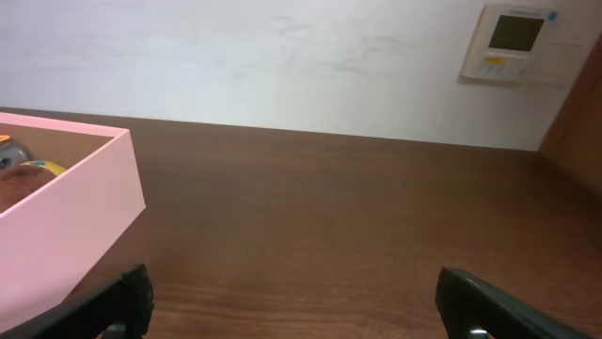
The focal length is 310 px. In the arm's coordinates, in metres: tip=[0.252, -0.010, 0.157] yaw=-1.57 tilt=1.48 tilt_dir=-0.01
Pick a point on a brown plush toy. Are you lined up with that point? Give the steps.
Brown plush toy: pixel (23, 178)
Where the gripper would land if it went straight down: below the image
Offset right in the image ≈ -0.219 m
Offset up in the image ≈ 0.143 m
Image right, in the arm's axes = (cos(yaw), sin(yaw)) = (cos(-1.57), sin(-1.57)) = (0.001, -1.000)
Image up, in the arm's axes = (-sin(yaw), cos(yaw)) = (1.000, 0.001)
Move = offset right × image right + offset up × image up = -0.219 × (0.001, -1.000) + 0.143 × (1.000, 0.001) = (0.143, 0.219) m
Goal = tip + move = (0.252, -0.010) + (0.143, 0.219) = (0.395, 0.209) m
Length of the move = √(0.143² + 0.219²) = 0.262 m
Lined up (within 0.02 m)? 0.262 ≥ 0.02, so no
